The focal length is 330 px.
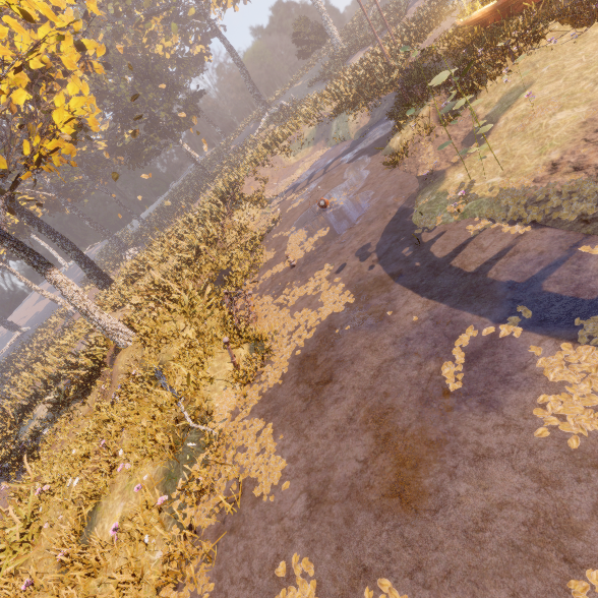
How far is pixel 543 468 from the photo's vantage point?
336cm

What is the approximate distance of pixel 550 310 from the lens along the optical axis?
4.45m

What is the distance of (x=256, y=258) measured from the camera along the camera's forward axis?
14806 mm

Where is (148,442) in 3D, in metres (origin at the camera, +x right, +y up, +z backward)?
(-3.36, -3.22, -7.40)

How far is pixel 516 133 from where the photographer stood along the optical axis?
7.60m

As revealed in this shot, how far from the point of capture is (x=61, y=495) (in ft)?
27.4

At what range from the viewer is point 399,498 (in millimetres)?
4037

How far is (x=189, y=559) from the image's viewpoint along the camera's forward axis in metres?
5.30

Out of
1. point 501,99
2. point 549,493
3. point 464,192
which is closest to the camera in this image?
point 549,493

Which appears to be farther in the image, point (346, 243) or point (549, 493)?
point (346, 243)

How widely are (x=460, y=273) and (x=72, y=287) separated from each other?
11617mm

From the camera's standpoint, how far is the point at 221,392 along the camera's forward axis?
8.05 metres

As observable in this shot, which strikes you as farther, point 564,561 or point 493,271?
point 493,271

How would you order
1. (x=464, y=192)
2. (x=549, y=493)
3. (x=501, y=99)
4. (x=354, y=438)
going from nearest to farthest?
(x=549, y=493) < (x=354, y=438) < (x=464, y=192) < (x=501, y=99)

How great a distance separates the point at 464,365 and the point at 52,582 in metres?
8.28

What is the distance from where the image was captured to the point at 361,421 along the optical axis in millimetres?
5167

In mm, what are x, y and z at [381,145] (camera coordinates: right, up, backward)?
(3876, 7149, -14993)

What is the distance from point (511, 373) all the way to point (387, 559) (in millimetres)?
2674

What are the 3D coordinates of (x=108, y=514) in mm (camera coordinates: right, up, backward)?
(-4027, -4542, -7027)

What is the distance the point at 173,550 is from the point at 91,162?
54.3 metres

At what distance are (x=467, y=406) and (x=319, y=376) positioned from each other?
9.45ft

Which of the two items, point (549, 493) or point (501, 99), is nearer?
point (549, 493)

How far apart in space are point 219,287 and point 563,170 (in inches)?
482
